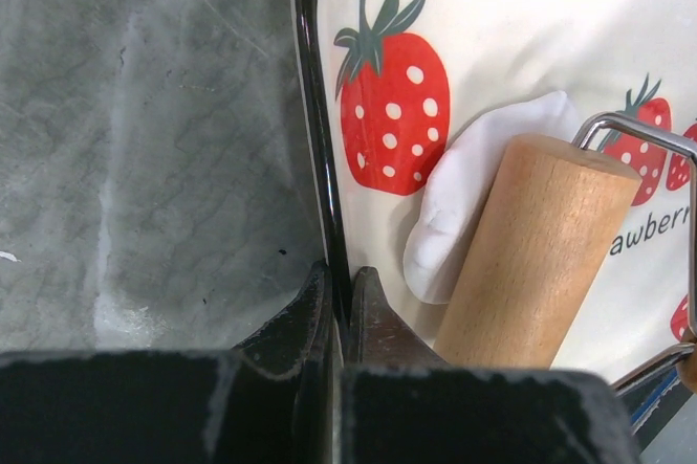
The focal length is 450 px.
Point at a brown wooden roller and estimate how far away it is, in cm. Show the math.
Location: (564, 189)
Opposite edges: (474, 239), (592, 282)
Span in pixels = √((592 − 474)² + (282 − 239)²) = 126 px
True span ≈ 3.8 cm
Distance from the camera = focal length × true span / span in pixels = 450 × 3.8 / 126 = 13.6 cm
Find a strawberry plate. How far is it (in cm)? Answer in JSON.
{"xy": [677, 47], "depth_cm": 18.8}
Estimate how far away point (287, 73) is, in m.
0.123
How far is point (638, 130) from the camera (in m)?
0.174
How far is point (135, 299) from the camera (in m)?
0.128
